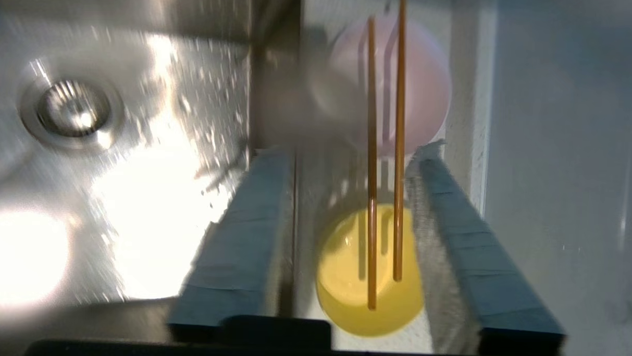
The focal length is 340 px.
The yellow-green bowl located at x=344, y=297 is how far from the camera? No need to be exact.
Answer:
Its depth is about 320 mm.
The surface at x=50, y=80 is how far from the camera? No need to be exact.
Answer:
Its depth is about 433 mm.
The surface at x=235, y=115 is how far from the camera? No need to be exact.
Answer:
Its depth is about 495 mm.
